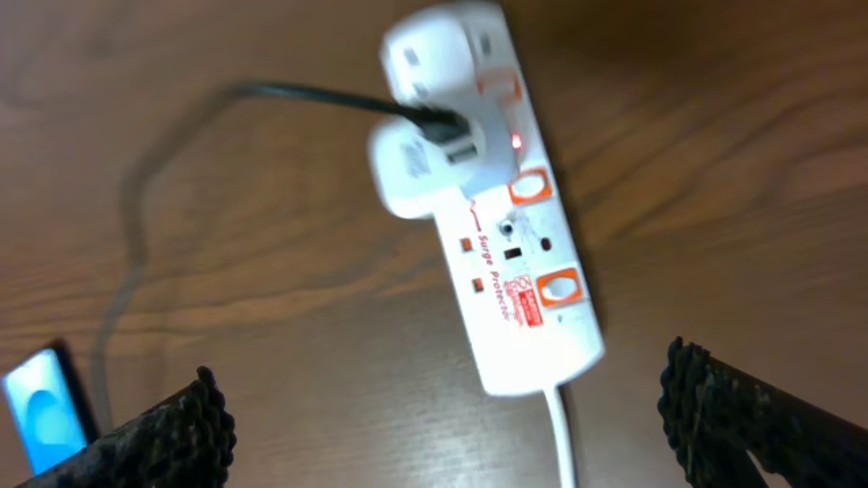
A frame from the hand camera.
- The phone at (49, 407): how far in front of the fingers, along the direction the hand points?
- 193mm.
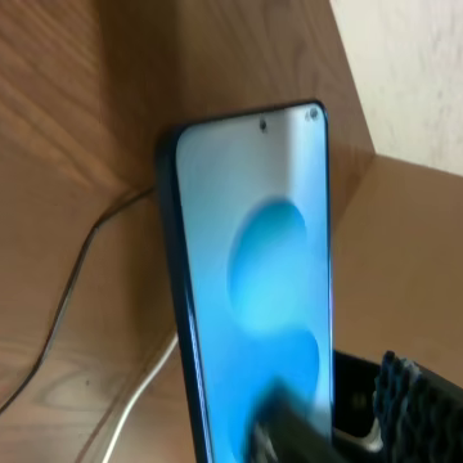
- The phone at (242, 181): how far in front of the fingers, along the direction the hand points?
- 43mm.
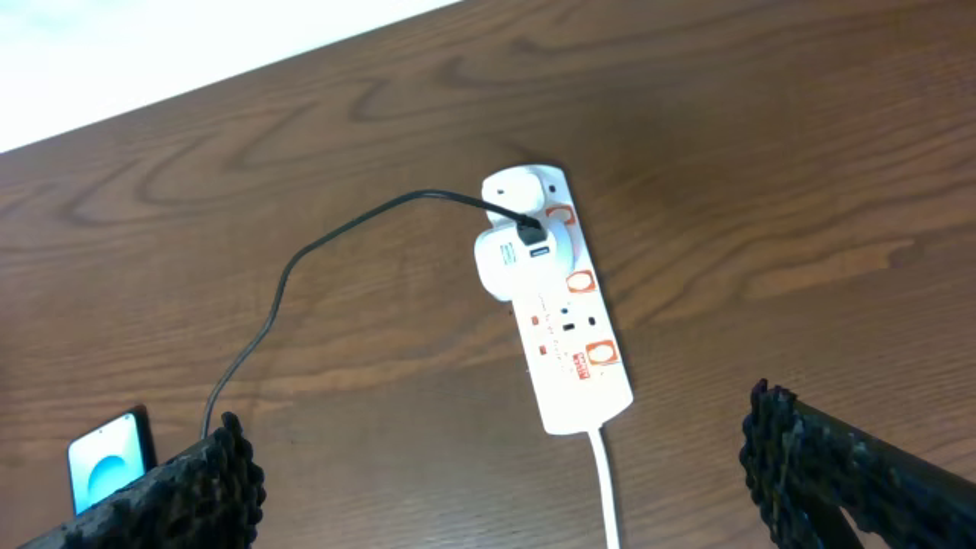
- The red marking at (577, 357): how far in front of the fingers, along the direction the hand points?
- 220mm.
